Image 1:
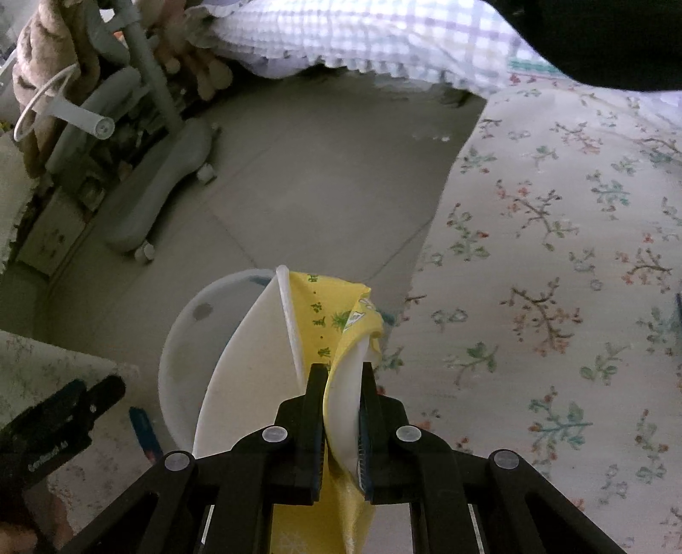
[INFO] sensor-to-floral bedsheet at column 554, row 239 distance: 160mm
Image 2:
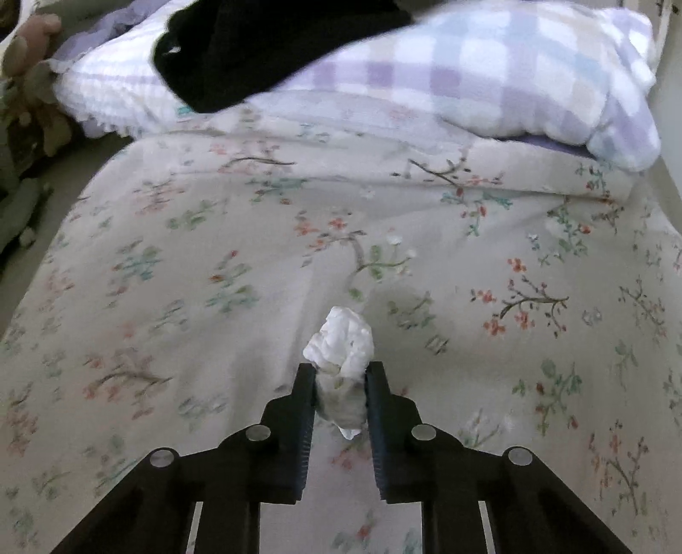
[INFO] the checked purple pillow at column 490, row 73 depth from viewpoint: 98mm
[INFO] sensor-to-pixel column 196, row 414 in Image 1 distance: 240mm
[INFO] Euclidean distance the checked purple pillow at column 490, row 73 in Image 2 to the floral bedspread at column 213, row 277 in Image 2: 176mm
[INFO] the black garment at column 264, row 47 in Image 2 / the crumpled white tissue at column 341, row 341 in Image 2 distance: 187mm
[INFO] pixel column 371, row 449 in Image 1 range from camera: 70mm
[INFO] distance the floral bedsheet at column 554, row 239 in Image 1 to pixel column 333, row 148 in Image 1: 703mm
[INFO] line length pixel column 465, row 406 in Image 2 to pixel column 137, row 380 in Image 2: 151mm
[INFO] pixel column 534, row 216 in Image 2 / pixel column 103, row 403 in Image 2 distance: 263mm
